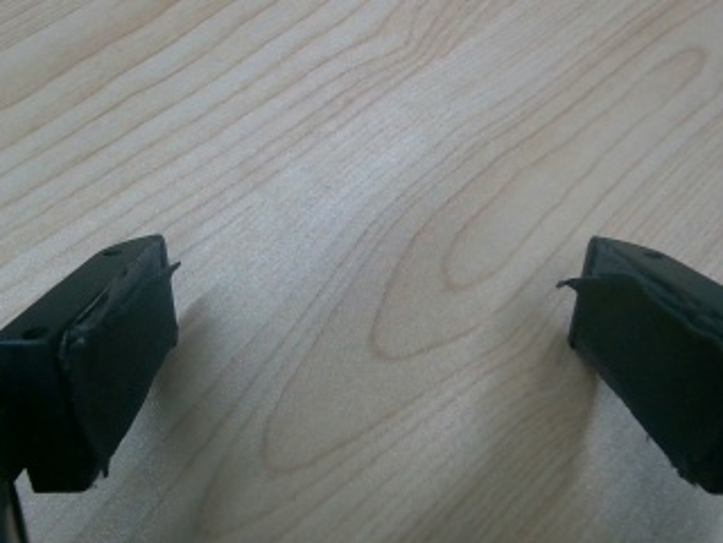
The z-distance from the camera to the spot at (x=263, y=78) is 0.130 m.
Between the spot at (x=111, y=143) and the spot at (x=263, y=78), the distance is 0.042 m.
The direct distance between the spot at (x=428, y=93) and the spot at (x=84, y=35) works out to 0.097 m.
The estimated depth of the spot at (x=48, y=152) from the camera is 0.117 m.
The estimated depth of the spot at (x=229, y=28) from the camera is 0.137 m.
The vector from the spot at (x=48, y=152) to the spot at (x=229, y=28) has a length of 0.060 m.
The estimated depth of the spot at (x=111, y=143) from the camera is 0.119 m.
